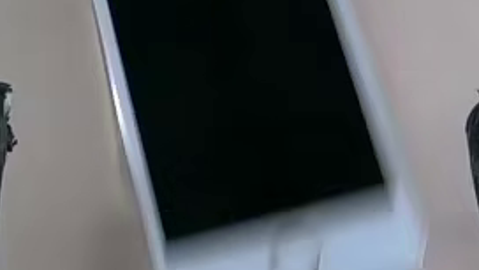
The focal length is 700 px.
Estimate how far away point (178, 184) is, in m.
0.155
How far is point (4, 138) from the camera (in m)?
0.099
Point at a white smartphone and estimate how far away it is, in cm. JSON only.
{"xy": [268, 168], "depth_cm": 15.6}
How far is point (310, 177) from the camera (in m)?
0.155
